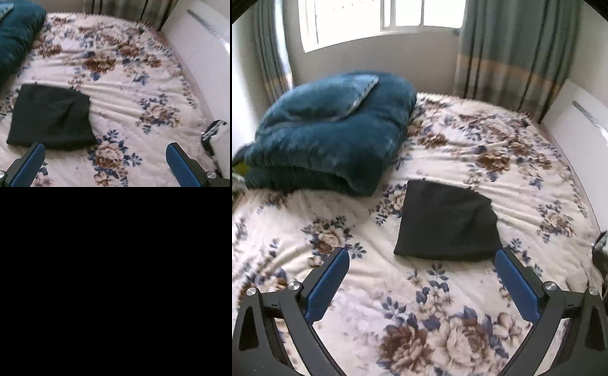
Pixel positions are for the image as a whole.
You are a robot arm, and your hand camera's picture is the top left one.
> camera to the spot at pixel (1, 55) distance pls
approx. 447 millimetres
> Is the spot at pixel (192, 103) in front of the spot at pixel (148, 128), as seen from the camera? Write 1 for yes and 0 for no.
0
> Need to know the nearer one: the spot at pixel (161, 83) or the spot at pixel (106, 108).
the spot at pixel (106, 108)
